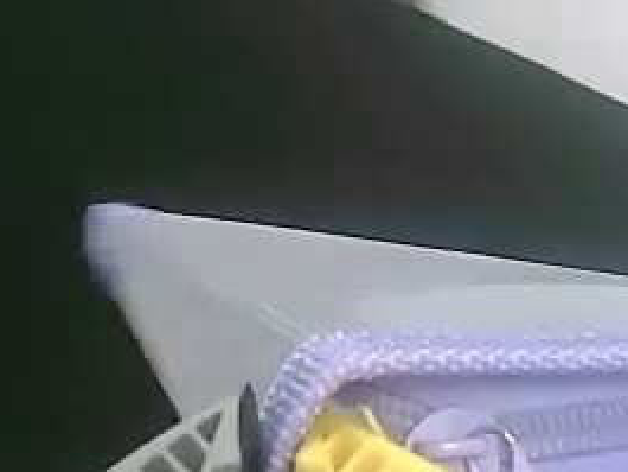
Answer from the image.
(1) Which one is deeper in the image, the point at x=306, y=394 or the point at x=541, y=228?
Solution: The point at x=541, y=228.
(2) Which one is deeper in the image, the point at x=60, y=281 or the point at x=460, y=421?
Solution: The point at x=60, y=281.
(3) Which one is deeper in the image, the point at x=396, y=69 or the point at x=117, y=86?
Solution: The point at x=396, y=69.
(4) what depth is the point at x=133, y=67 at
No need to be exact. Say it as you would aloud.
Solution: Thirty-nine centimetres.
